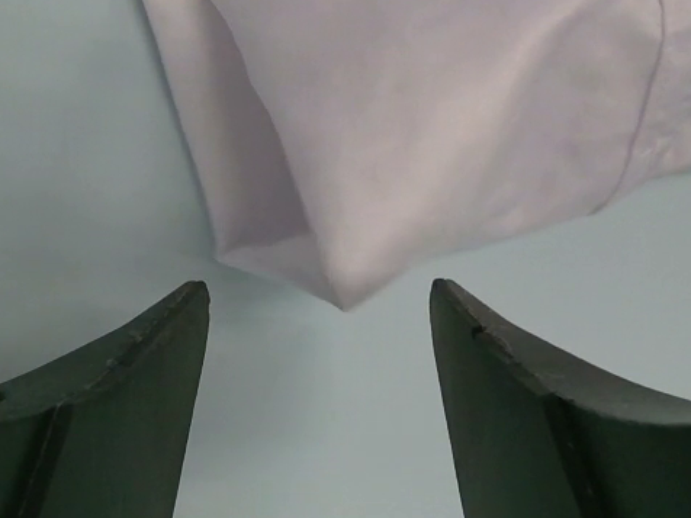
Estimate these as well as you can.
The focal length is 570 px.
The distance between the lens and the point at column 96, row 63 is 0.171 meters.
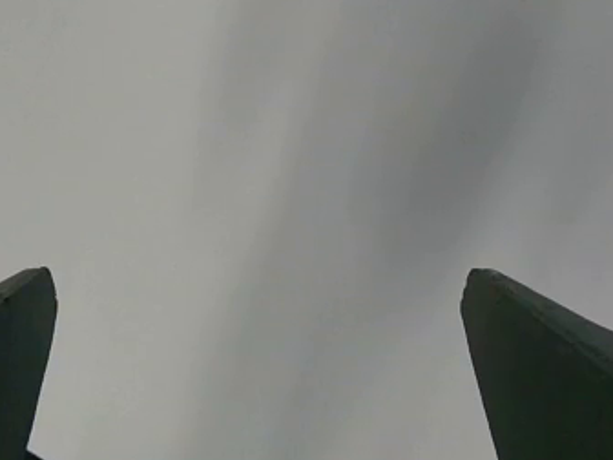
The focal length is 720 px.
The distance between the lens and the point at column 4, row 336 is 0.119 meters.
